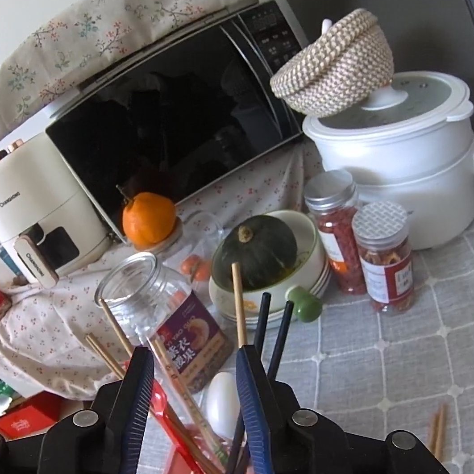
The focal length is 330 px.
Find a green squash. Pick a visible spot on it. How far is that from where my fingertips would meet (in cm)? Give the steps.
Where the fingertips would meet: at (197, 355), depth ≈ 12.9 cm
Green squash: at (264, 246), depth ≈ 38.8 cm
Ahead = object depth − fingertip depth = 38.8 − 12.9 = 25.9 cm
Right of the fingertips ≈ 8.2 cm
Down from the fingertips ≈ -6.0 cm
Distance = √(ahead² + right² + down²) = √(25.9² + 8.2² + (-6.0)²) = 27.8 cm
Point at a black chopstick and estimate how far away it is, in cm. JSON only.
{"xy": [242, 465], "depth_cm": 19.7}
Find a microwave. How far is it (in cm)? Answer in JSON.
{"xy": [189, 109], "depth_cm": 50.0}
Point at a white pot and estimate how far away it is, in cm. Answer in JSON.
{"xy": [408, 147], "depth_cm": 27.1}
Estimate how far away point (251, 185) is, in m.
0.621
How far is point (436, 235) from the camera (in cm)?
32.8
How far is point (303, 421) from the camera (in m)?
0.073
